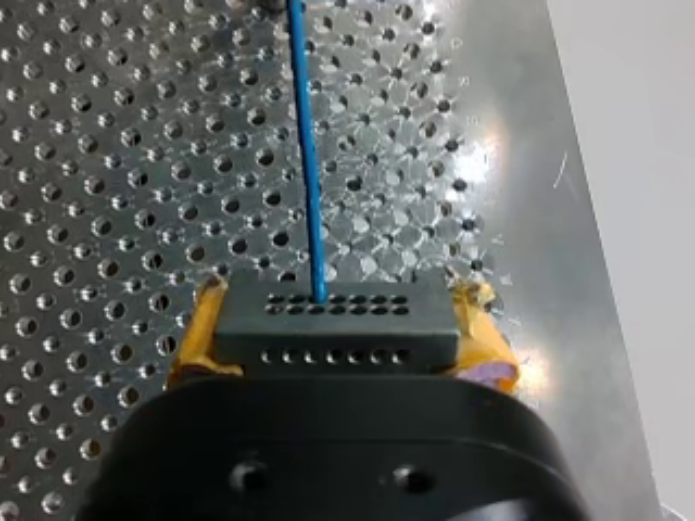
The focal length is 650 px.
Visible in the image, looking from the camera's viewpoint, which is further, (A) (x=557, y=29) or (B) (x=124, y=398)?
(A) (x=557, y=29)

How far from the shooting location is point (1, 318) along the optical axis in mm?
295

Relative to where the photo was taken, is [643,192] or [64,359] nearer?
[64,359]

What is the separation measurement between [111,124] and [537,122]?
0.678 ft

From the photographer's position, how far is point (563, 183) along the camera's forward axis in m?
0.320

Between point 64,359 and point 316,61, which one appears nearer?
point 64,359

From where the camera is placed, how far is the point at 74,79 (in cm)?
30.9

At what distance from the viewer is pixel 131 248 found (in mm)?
305

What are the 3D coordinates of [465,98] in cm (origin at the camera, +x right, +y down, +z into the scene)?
(5.8, -7.9, 32.2)

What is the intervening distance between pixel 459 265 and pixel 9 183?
215 millimetres

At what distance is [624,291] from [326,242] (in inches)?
5.88

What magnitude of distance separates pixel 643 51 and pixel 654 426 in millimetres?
190

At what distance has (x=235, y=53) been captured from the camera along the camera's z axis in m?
0.316

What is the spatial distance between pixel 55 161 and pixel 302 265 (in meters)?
0.126

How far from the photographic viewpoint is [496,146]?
320 millimetres

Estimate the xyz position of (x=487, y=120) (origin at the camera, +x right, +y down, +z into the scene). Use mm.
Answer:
(69, -69, 321)

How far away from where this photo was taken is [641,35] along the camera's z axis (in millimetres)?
341

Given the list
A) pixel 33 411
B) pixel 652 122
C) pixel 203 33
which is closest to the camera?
pixel 33 411

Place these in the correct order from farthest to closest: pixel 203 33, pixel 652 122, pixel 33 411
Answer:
1. pixel 652 122
2. pixel 203 33
3. pixel 33 411

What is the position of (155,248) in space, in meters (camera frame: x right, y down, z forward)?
(-0.090, -0.006, 0.303)

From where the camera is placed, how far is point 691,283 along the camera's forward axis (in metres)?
0.330

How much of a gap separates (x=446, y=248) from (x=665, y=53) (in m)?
0.157

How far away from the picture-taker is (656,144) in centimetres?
33.5
